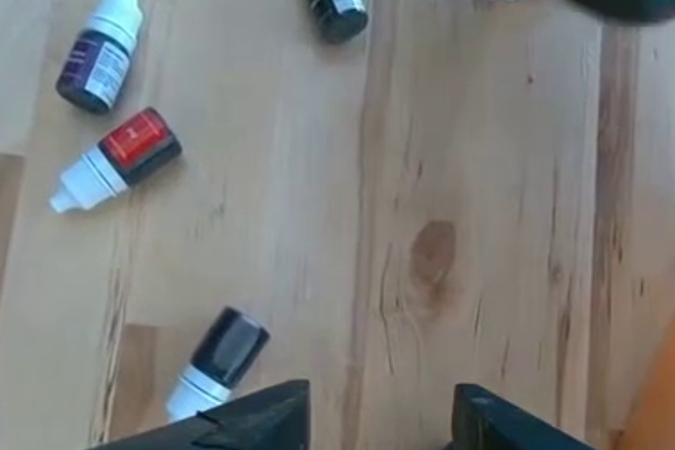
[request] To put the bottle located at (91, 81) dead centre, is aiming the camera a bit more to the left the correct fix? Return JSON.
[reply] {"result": "yes"}
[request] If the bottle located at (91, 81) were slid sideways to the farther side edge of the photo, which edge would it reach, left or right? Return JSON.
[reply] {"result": "right"}
